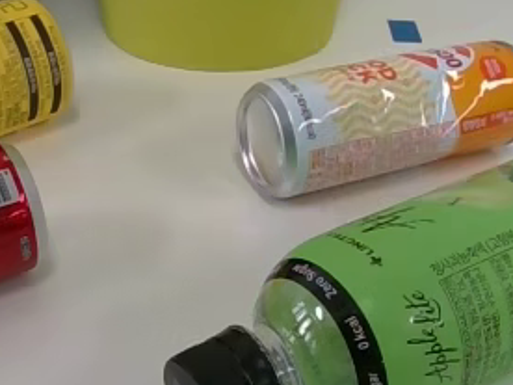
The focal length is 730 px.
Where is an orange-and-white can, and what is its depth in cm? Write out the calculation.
Position in the image: (335, 125)
Edges: (374, 60), (399, 170)
Apparent size = sqrt((399 - 374)**2 + (170 - 60)**2) = 113 px
Real size ~ 5.1 cm
Depth = focal length * real size / apparent size = 730 * 5.1 / 113 = 32.9 cm
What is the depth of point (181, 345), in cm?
26.5
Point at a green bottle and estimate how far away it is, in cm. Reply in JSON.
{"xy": [406, 315], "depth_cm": 19.5}
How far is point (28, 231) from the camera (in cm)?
26.6
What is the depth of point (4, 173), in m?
0.26
